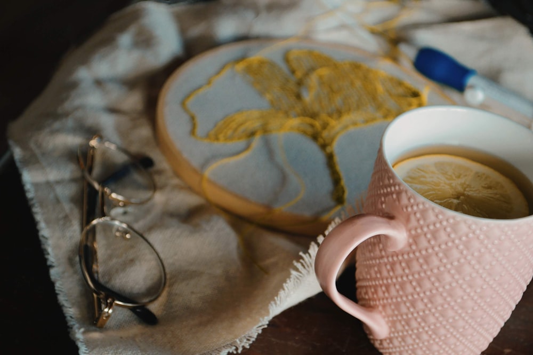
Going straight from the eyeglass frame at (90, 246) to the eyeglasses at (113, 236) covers 1.6 centimetres.
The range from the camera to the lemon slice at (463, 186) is 36.4 centimetres.
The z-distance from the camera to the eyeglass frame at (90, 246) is 44.7 centimetres.
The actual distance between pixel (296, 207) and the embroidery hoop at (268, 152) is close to 5.5 centimetres.
